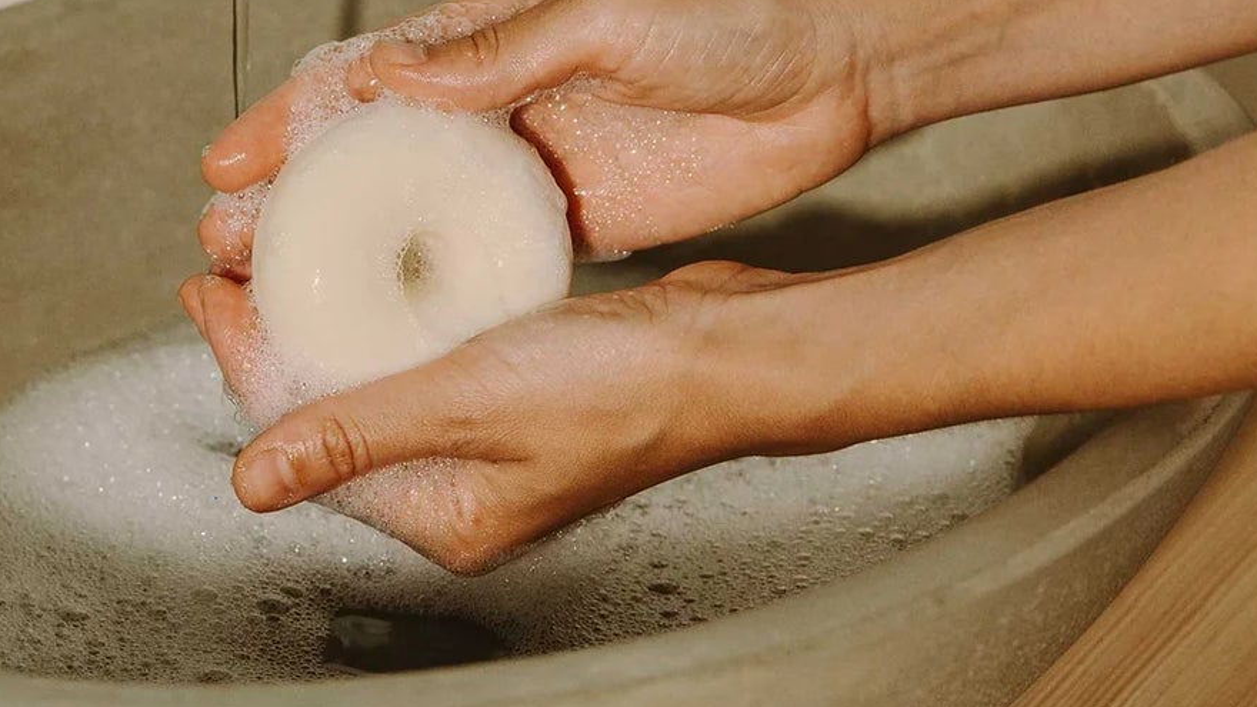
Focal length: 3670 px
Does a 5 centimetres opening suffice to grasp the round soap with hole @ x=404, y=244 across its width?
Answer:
No
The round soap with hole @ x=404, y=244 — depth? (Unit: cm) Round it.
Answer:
98 centimetres
